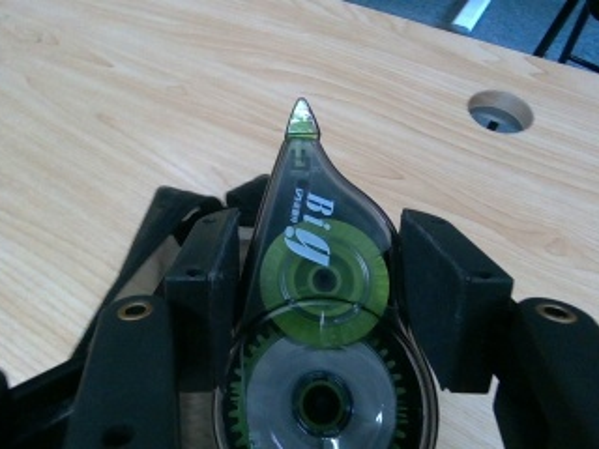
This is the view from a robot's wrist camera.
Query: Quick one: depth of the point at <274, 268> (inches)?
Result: 3.2
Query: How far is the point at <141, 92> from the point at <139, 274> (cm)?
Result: 21.7
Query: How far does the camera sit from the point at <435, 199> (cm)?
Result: 28.2
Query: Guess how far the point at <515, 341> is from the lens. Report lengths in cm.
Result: 6.7
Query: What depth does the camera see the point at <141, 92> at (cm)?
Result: 33.9
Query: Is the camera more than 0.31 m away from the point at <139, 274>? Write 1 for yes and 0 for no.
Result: 0
